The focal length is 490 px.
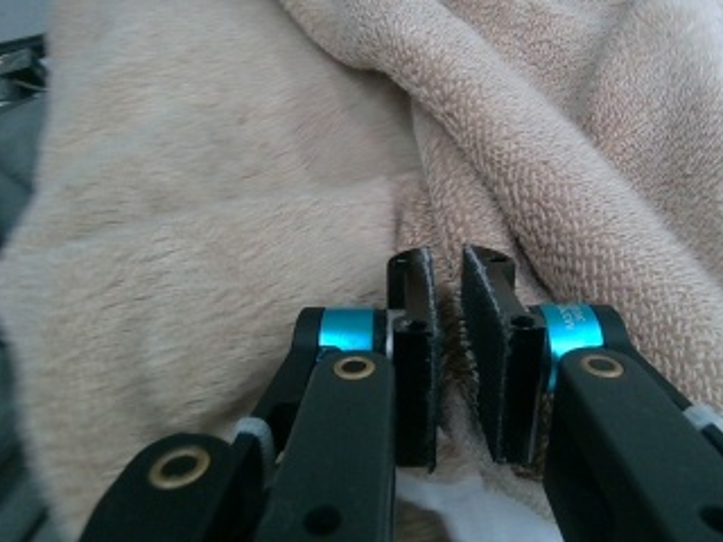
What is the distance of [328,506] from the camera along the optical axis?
0.170ft

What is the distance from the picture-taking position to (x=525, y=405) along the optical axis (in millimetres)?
78

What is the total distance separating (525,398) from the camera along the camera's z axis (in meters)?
0.08

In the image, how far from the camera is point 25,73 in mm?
1116
